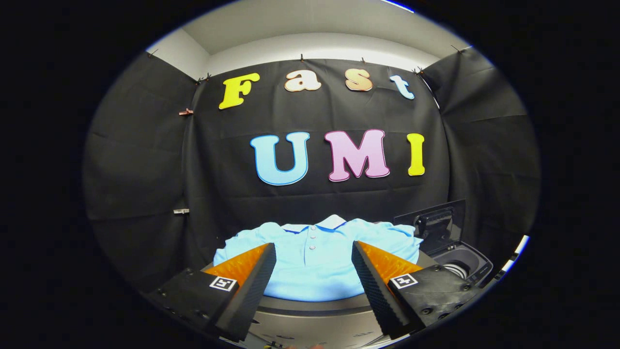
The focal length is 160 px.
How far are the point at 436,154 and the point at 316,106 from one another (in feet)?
2.915

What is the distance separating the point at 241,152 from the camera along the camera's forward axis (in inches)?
32.18

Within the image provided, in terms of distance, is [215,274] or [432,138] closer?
[215,274]

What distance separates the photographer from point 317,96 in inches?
32.67

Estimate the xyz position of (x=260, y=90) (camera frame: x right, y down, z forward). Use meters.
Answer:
(-0.335, -0.653, 0.811)

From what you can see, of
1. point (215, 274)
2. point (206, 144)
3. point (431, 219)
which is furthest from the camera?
point (206, 144)

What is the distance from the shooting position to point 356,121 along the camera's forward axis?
0.848 metres

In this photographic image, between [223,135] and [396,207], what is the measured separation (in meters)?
1.164

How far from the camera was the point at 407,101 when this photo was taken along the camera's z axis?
848mm

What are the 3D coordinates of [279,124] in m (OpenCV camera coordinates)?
(-0.191, -0.360, 0.824)

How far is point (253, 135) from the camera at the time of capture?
2.684ft

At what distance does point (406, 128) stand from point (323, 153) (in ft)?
1.934

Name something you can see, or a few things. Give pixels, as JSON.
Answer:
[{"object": "grey table", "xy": [310, 310]}, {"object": "small dark washing machine", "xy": [465, 264]}, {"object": "light blue polo shirt", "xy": [315, 257]}]

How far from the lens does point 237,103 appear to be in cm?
80.7

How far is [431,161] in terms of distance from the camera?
2.816ft

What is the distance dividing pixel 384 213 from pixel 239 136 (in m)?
0.998

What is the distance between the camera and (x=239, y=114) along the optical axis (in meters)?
0.810

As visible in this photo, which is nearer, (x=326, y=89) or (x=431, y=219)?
(x=431, y=219)
